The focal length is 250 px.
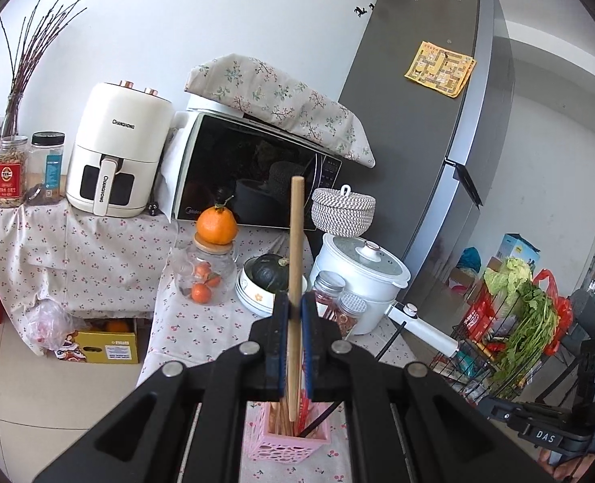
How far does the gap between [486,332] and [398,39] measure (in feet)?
3.57

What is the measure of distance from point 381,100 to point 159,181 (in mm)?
810

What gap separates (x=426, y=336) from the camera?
0.48m

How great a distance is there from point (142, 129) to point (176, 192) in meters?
0.16

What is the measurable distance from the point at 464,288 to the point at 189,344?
2.73 meters

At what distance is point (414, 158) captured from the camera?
2.356ft

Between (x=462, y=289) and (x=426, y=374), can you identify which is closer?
(x=426, y=374)

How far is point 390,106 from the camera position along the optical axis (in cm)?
76.7

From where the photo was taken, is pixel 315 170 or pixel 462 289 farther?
pixel 462 289

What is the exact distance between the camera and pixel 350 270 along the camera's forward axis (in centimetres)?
49.3

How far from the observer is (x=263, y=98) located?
461 mm

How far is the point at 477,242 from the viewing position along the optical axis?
227.0 cm

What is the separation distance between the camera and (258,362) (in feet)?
0.23

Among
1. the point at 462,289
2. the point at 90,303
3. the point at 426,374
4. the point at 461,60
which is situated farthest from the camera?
the point at 462,289

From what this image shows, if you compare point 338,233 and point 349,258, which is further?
point 338,233

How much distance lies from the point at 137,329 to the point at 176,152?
0.50 m

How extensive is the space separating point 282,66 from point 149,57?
1.577ft

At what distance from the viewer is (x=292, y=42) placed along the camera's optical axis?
714mm

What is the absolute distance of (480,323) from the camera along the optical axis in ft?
1.60

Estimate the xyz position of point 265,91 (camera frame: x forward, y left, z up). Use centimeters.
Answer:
(45.7, 6.7, 32.2)

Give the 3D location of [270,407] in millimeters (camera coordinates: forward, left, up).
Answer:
(227, 29, -183)

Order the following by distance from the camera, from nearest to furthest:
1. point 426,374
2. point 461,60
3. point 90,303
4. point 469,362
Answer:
point 426,374, point 90,303, point 469,362, point 461,60

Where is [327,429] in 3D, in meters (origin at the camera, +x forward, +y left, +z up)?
(0.215, -0.034, -0.209)
